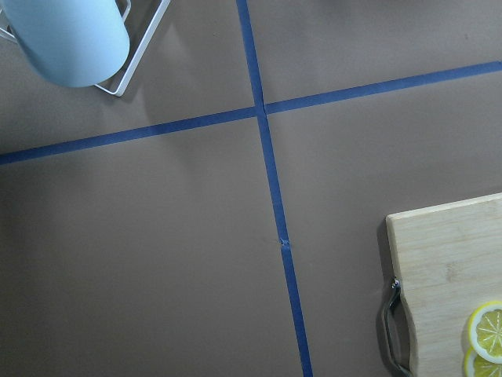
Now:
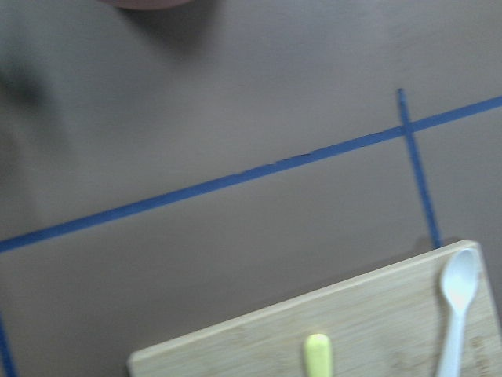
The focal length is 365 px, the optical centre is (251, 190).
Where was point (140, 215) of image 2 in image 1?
[408, 91]
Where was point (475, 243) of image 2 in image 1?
out of view
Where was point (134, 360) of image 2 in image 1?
[396, 218]
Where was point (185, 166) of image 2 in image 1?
[456, 49]
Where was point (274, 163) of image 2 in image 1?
out of view
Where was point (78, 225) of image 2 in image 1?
[353, 94]
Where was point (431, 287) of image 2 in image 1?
out of view
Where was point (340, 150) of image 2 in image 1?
out of view
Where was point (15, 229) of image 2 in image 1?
[299, 92]
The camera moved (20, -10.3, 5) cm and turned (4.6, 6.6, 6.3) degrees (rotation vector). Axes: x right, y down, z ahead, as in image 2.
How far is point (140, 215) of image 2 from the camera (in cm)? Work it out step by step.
Match in image 1: (408, 91)
Lens distortion: small
Without the rotation = (408, 91) rotated by (-4.6, -6.6, -6.3) degrees = (349, 112)
Disparity in x = 349 - 140 = 209 px
Pixels from centre = 349 - 251 = 98 px
Depth = (focal length * move right - pixels from centre * move ahead) / disparity = (365 * 20 - 98 * 5) / 209 = (7300 - 490) / 209 = 6810 / 209 = 32.6 cm
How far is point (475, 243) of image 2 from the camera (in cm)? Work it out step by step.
Match in image 1: out of view, so can't triangulate
Depth ~ 34.4 cm
